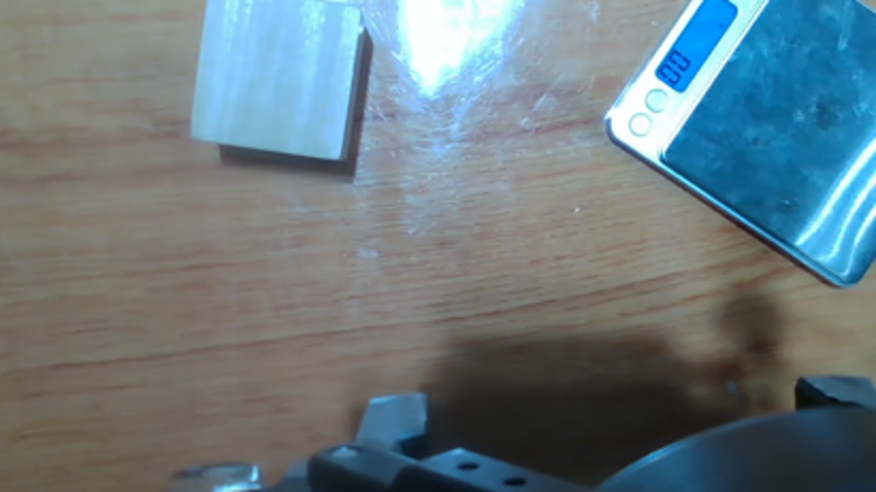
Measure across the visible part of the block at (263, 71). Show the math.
True size ≈ 6.0 cm
Opposite edges: (200, 61), (355, 86)
Size in pixels = sqrt((355 - 200)^2 + (86 - 61)^2) = 157 px
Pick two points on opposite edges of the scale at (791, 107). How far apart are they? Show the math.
True size ≈ 10.5 cm
Opposite edges: (723, 212), (864, 4)
Size in pixels = sqrt((864 - 723)^2 + (212 - 4)^2) = 251 px
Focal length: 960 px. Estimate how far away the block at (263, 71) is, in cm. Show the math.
Depth = focal length * true size / size in pixels = 960 * 6.0 / 157 = 36.7 cm
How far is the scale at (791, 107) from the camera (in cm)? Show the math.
Depth = focal length * true size / size in pixels = 960 * 10.5 / 251 = 40.2 cm
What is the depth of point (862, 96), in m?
0.409
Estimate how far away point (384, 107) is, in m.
0.426
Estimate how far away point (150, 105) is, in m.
0.426
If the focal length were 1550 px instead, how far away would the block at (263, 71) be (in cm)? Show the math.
Depth = focal length * true size / size in pixels = 1550 * 6.0 / 157 = 59.2 cm
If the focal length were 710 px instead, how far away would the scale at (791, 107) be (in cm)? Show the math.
Depth = focal length * true size / size in pixels = 710 * 10.5 / 251 = 29.7 cm
